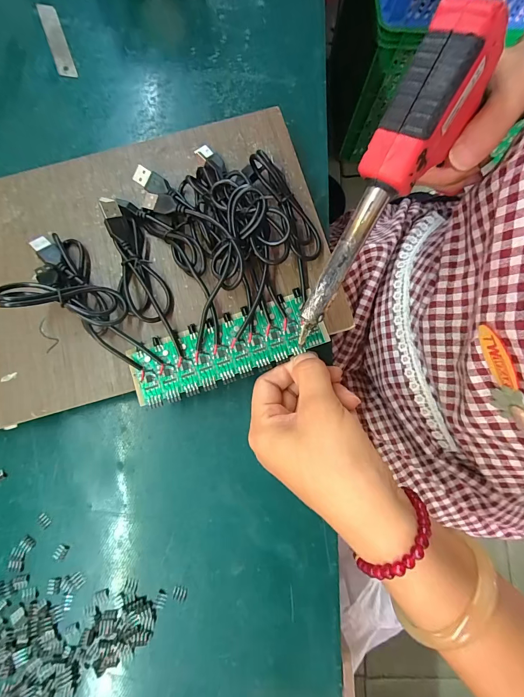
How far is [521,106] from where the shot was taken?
183mm

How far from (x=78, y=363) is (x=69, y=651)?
0.201m

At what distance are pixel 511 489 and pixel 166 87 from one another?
463 mm

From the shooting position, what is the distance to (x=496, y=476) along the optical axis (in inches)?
9.97

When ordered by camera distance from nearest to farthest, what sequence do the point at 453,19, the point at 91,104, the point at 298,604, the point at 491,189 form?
the point at 453,19, the point at 491,189, the point at 298,604, the point at 91,104

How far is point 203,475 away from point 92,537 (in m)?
0.093

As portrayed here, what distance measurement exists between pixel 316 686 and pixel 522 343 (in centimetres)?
25.7

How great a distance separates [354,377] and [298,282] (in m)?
0.172

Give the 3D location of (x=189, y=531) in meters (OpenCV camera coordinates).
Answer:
(-0.054, 0.136, 0.243)

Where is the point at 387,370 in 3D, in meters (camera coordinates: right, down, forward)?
(0.123, 0.022, 0.326)

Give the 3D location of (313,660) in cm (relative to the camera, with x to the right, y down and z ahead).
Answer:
(3.5, 21.3, 22.8)

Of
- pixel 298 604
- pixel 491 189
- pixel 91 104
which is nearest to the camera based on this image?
pixel 491 189

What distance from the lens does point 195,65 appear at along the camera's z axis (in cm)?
31.9

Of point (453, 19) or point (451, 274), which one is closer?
point (453, 19)

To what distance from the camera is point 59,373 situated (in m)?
0.232

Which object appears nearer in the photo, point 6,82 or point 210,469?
point 210,469

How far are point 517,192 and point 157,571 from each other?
33.4cm

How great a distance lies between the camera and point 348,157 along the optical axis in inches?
42.59

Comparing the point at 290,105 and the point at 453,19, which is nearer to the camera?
the point at 453,19

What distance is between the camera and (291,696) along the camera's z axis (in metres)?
0.225

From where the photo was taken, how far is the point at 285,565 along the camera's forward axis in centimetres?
23.7

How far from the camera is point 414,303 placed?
1.005 feet

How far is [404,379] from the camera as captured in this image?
1.027 ft
